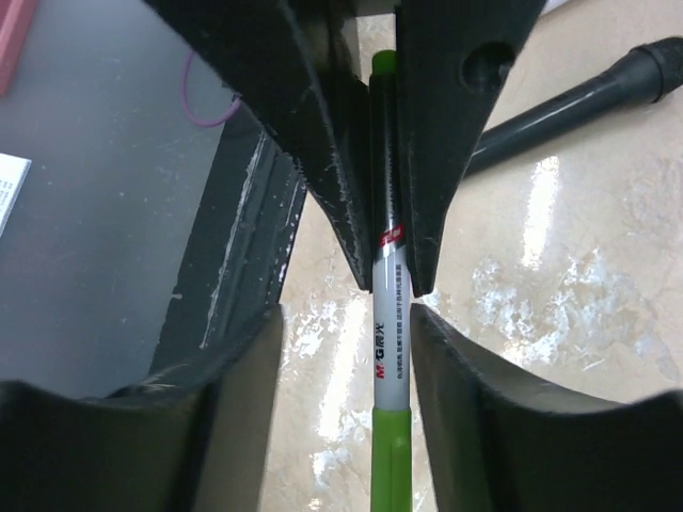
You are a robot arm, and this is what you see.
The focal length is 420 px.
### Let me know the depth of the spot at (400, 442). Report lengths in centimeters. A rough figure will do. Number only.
11

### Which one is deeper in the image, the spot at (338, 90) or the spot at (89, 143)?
spot at (89, 143)

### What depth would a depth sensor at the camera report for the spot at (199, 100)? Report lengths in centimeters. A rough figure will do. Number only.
47

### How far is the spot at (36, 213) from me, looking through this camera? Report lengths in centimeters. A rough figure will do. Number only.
49

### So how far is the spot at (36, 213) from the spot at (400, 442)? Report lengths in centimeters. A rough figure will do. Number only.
55

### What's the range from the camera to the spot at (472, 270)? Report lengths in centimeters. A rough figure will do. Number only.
37

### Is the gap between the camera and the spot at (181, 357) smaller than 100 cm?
Yes.

